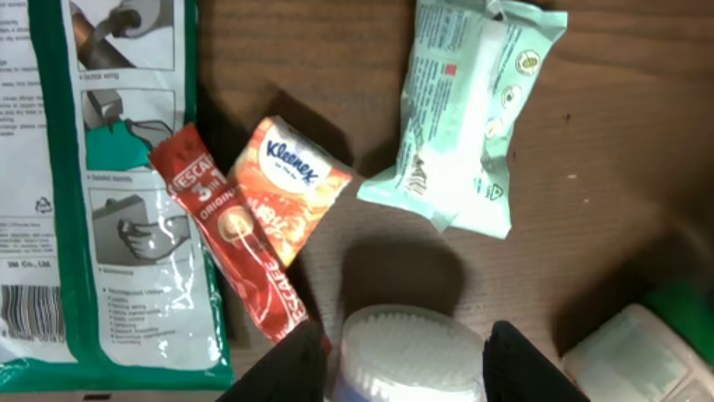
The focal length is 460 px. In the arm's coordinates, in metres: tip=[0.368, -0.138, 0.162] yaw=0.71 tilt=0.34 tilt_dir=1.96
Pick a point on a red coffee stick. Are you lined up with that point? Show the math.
Red coffee stick: pixel (199, 189)
Going straight down, the gripper lands at: (367, 201)
Gap right in the picture ≈ -0.078 m
Gap up in the picture ≈ 0.015 m
Picture right, in the arm's axes = (cos(yaw), sin(yaw)) = (cos(0.71), sin(0.71)) = (0.758, 0.652)
Picture up, in the arm's axes = (-sin(yaw), cos(yaw)) = (-0.652, 0.758)
Move = gap right × picture right + gap up × picture up = -0.078 × (0.758, 0.652) + 0.015 × (-0.652, 0.758) = (-0.069, -0.039) m
New position = tip + move = (0.368, -0.138) + (-0.069, -0.039) = (0.299, -0.177) m
Distance to move = √((-0.069)² + (-0.039)²) = 0.079 m
Lined up (within 0.02 m)? 0.079 ≥ 0.02, so no
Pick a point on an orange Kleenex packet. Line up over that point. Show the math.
Orange Kleenex packet: pixel (290, 177)
Going straight down, the gripper lands at: (367, 201)
Gap right in the picture ≈ -0.038 m
Gap up in the picture ≈ 0.018 m
Picture right, in the arm's axes = (cos(yaw), sin(yaw)) = (cos(0.71), sin(0.71)) = (0.758, 0.652)
Picture up, in the arm's axes = (-sin(yaw), cos(yaw)) = (-0.652, 0.758)
Move = gap right × picture right + gap up × picture up = -0.038 × (0.758, 0.652) + 0.018 × (-0.652, 0.758) = (-0.041, -0.011) m
New position = tip + move = (0.368, -0.138) + (-0.041, -0.011) = (0.327, -0.149) m
Distance to move = √((-0.041)² + (-0.011)²) = 0.042 m
Lined up before moving (within 0.02 m)? 0.042 ≥ 0.02, so no
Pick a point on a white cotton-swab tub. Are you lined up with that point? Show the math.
White cotton-swab tub: pixel (408, 387)
Going straight down, the gripper lands at: (367, 201)
Gap right in the picture ≈ 0.016 m
Gap up in the picture ≈ -0.072 m
Picture right, in the arm's axes = (cos(yaw), sin(yaw)) = (cos(0.71), sin(0.71)) = (0.758, 0.652)
Picture up, in the arm's axes = (-sin(yaw), cos(yaw)) = (-0.652, 0.758)
Move = gap right × picture right + gap up × picture up = 0.016 × (0.758, 0.652) + (-0.072) × (-0.652, 0.758) = (0.059, -0.044) m
New position = tip + move = (0.368, -0.138) + (0.059, -0.044) = (0.427, -0.182) m
Distance to move = √(0.059² + (-0.044)²) = 0.074 m
Lined up (within 0.02 m)? 0.074 ≥ 0.02, so no
